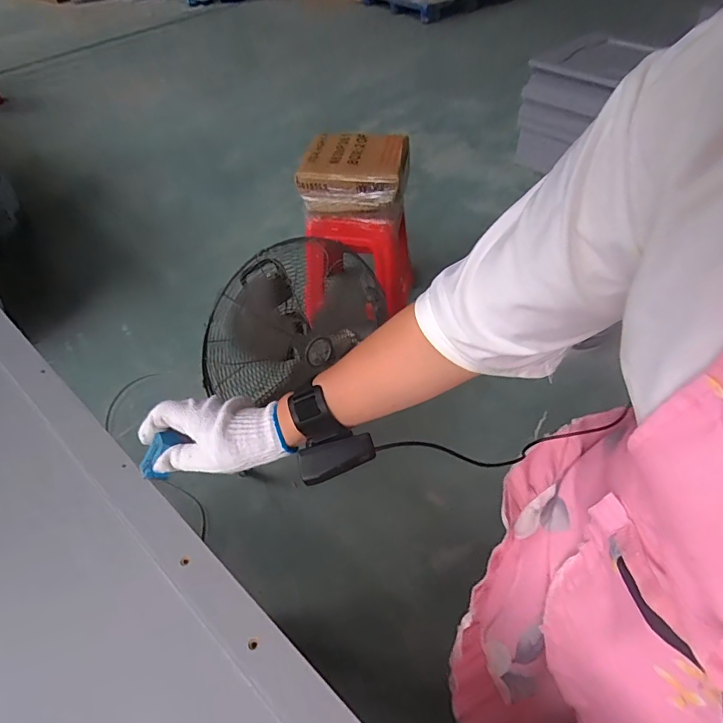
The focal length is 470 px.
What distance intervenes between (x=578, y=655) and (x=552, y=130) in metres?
1.265

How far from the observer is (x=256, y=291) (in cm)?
120.1

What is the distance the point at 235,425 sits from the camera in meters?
0.443

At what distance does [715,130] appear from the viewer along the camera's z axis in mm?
193

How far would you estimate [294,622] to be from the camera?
1.062m

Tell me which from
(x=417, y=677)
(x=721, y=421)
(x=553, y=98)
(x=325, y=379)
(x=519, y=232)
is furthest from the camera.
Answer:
(x=553, y=98)

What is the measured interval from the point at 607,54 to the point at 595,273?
1257 mm

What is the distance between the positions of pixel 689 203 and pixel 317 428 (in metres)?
0.321

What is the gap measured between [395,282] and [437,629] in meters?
1.039

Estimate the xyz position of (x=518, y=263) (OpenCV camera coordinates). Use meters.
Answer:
(0.100, -0.063, 0.302)

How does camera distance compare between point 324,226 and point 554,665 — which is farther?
point 324,226

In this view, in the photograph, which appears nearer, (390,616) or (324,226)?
(390,616)

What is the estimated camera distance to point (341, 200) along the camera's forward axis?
4.548 feet

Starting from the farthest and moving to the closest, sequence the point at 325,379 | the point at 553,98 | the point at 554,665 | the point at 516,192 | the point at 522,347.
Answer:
the point at 516,192 > the point at 553,98 > the point at 554,665 > the point at 325,379 > the point at 522,347

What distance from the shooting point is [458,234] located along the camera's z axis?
2029mm

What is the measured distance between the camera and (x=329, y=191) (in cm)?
137.0

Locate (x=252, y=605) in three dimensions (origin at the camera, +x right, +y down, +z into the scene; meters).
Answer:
(-0.091, 0.204, 0.394)

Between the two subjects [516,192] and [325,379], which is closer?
[325,379]

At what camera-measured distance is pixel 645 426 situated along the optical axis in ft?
0.794

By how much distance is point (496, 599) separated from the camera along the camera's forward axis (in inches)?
21.26

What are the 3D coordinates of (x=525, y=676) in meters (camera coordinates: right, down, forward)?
(0.185, 0.357, 0.536)

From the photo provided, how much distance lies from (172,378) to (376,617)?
1053mm

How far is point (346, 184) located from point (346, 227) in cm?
13.0
